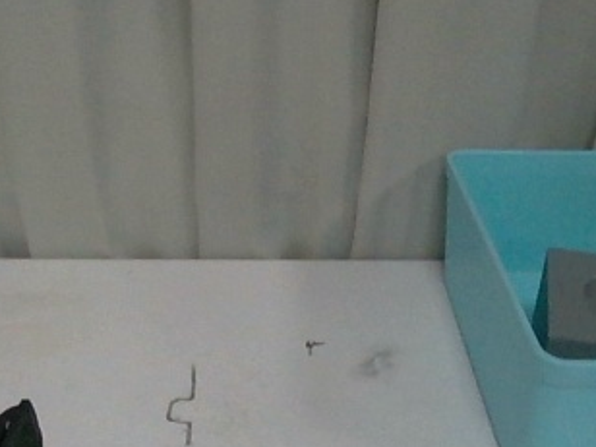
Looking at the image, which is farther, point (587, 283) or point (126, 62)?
point (126, 62)

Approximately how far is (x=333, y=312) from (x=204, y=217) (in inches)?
4.81

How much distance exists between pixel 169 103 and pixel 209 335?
163 millimetres

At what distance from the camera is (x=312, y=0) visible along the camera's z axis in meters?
0.494

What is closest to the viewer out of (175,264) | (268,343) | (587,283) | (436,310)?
(587,283)

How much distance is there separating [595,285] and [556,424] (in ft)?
0.337

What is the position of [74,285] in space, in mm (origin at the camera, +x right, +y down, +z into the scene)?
(-170, 47, 579)

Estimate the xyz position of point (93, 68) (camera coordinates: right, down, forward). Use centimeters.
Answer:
(-13.7, -10.3, 51.4)

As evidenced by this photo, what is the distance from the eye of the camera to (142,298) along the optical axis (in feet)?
1.857

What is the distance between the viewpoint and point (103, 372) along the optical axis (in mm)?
495

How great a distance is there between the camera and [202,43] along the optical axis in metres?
0.502

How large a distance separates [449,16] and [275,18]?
0.110 metres

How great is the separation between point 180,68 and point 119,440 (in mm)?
246

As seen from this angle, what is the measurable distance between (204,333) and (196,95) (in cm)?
16.3

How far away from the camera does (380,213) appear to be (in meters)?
0.587

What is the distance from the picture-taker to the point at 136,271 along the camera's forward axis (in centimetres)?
59.7

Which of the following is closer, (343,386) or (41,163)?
(343,386)

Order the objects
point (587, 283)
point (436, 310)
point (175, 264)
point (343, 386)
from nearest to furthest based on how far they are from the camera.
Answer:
point (587, 283) < point (343, 386) < point (436, 310) < point (175, 264)

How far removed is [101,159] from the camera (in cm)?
55.5

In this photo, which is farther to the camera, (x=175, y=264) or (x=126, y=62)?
(x=175, y=264)

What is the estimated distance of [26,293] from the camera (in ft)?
1.872

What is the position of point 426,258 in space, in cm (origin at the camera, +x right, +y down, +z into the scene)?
(10.1, 2.8, 61.5)

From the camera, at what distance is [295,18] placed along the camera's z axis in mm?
499
